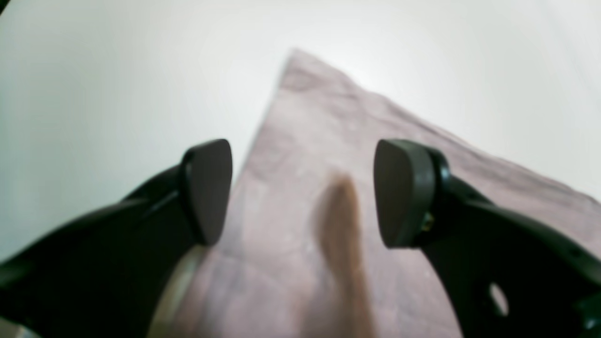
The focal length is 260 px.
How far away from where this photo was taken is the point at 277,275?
0.133 metres

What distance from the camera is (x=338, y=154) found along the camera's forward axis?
14.9 centimetres

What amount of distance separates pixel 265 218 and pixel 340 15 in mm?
137

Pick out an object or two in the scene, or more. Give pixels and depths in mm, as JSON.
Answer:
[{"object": "shirt", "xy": [328, 131], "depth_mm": 150}]

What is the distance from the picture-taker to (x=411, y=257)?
14.5 cm

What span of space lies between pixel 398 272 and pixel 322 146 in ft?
0.272

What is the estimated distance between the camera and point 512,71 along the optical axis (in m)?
0.173

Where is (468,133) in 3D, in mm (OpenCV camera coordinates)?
(103, -24, 161)

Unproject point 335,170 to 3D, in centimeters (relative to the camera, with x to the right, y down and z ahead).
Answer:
(1.7, -0.1, 14.7)

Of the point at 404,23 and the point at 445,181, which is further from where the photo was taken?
the point at 404,23

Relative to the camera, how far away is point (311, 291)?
134mm

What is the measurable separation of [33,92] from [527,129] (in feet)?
0.972

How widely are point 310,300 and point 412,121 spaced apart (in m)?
0.119

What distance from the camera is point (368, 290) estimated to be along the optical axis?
139 mm

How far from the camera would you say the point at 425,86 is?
6.41 inches

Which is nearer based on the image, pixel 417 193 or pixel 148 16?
pixel 417 193

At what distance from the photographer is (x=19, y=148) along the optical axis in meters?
0.129
